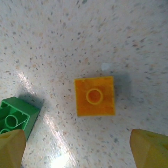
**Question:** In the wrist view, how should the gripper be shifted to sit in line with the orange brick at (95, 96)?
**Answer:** right by 1.5 centimeters and up by 1.4 centimeters

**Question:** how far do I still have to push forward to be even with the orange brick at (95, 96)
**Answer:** 3.0 centimeters

